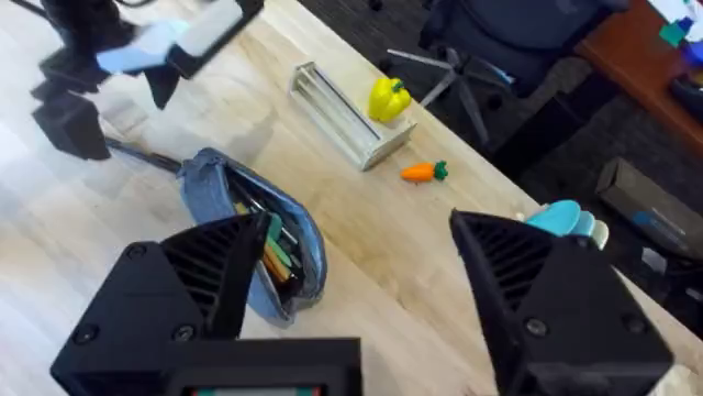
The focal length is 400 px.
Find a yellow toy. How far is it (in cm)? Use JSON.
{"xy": [387, 99], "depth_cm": 57.4}
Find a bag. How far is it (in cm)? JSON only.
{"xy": [312, 249], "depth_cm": 47.7}
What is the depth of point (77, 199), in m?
0.501
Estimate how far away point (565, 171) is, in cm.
200.2
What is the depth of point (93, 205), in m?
0.503
